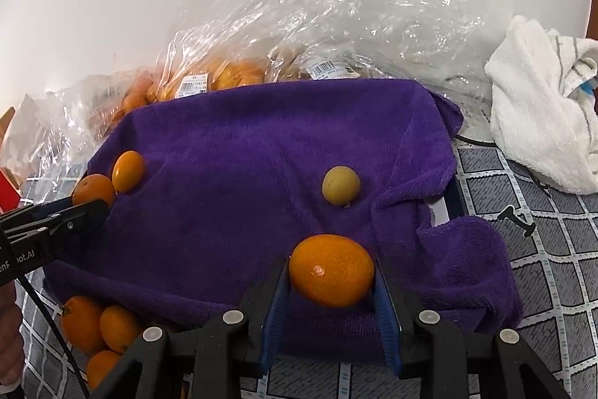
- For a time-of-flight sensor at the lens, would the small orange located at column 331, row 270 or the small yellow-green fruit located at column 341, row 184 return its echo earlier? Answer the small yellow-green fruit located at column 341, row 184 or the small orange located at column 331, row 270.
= the small orange
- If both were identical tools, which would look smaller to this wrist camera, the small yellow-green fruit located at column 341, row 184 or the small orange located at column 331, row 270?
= the small yellow-green fruit
